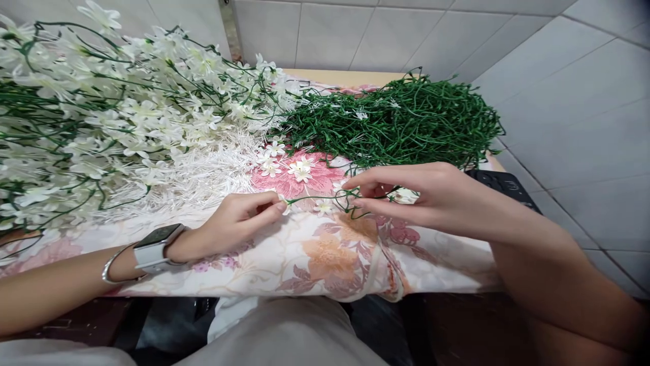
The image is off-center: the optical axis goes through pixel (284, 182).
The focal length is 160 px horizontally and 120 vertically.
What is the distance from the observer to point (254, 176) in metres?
0.25

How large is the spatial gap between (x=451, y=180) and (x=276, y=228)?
0.18 meters

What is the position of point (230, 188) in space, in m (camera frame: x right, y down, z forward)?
(-0.079, 0.011, 0.232)

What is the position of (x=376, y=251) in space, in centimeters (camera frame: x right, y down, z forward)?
(11.6, 11.3, 19.9)

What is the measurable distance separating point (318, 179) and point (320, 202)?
52 mm

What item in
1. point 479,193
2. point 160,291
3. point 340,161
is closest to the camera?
point 479,193

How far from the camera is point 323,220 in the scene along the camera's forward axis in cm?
21.8

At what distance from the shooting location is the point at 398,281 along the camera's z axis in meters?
0.19

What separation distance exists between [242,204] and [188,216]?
11.4 cm

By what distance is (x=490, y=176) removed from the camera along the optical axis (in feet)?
0.85

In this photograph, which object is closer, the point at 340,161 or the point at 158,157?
the point at 158,157

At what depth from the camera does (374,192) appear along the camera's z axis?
0.557ft

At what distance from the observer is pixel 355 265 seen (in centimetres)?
19.1

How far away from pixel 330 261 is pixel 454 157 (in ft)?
0.88

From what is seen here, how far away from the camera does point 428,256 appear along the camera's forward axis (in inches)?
8.06

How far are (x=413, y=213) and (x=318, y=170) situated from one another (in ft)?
0.50

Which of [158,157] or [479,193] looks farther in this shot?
[158,157]

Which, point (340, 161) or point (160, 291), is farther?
point (340, 161)

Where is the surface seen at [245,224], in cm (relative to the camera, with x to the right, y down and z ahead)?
(-3.6, 5.1, 14.9)

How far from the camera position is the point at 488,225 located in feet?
0.34

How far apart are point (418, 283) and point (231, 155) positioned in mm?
318

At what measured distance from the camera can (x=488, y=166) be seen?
0.28m

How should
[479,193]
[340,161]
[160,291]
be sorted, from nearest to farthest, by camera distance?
1. [479,193]
2. [160,291]
3. [340,161]
